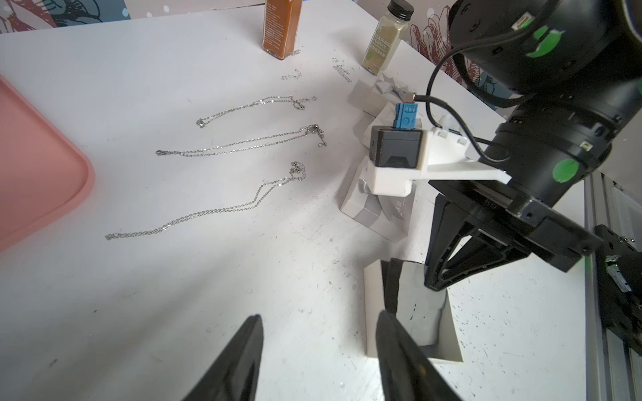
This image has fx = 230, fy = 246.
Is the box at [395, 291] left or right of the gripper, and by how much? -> Right: 67 mm.
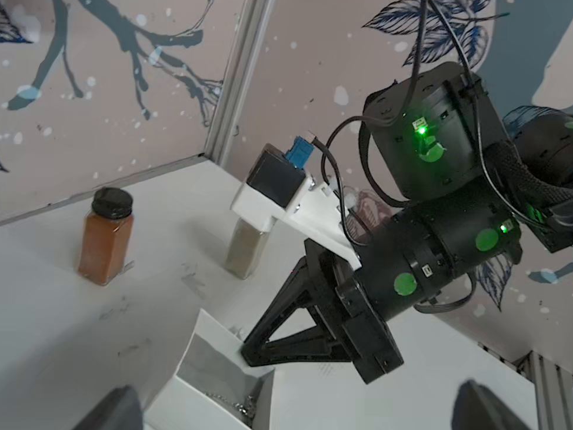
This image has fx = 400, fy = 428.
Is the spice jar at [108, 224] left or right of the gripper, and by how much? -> Left: 211 mm.
